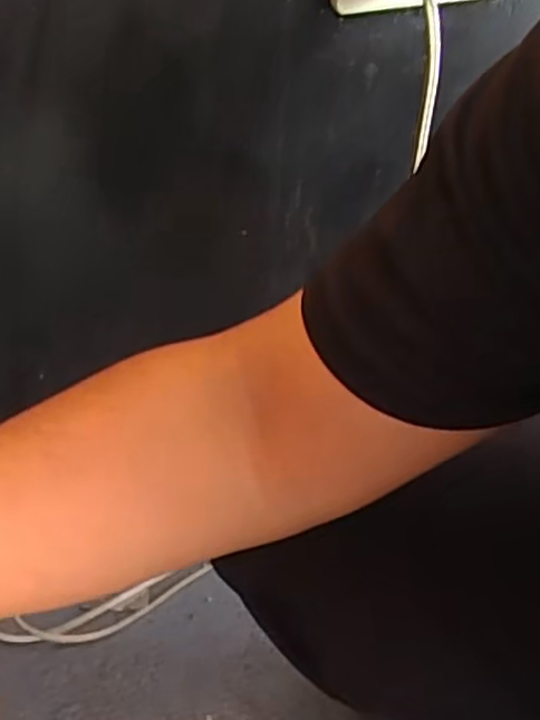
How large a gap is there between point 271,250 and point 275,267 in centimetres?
1.6

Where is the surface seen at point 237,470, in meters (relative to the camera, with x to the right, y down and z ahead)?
(-0.014, 0.046, 0.318)

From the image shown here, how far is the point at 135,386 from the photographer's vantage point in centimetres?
32.5

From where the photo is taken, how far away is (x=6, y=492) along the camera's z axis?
308 millimetres

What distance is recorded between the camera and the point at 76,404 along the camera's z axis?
0.324 m

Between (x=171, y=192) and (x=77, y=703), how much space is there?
45.3cm

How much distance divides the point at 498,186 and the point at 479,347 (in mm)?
54

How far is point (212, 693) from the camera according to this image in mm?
691

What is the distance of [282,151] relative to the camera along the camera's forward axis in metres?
0.541

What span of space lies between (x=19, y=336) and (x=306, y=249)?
0.231m

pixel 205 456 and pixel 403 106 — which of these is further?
pixel 403 106

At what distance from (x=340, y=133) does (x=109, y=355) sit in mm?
250

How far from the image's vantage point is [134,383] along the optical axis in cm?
32.7

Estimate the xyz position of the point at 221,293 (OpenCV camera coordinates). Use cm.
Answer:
(-3.8, -5.3, 60.7)

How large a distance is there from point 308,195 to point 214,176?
0.252 feet

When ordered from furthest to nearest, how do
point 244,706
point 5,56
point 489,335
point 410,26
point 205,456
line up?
point 244,706, point 410,26, point 5,56, point 205,456, point 489,335

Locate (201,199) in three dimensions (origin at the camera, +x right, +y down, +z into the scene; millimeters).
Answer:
(-49, -115, 549)

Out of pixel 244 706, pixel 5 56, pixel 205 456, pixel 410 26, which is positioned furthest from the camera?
pixel 244 706

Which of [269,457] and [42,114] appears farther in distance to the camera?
[42,114]

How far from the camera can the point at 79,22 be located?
44.2 cm

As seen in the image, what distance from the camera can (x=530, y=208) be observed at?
240 millimetres

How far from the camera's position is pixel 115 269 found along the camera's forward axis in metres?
0.575

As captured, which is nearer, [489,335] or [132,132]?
[489,335]
